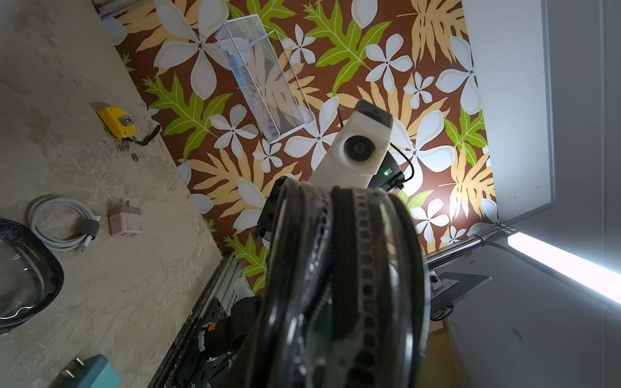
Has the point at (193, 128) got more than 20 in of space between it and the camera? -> Yes.
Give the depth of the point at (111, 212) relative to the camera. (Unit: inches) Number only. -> 14.5
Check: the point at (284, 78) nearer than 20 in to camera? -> No.
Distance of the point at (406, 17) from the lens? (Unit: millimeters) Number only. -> 631
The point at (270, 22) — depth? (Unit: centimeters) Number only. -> 61.5
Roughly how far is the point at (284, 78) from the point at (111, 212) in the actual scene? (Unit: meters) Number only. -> 0.515
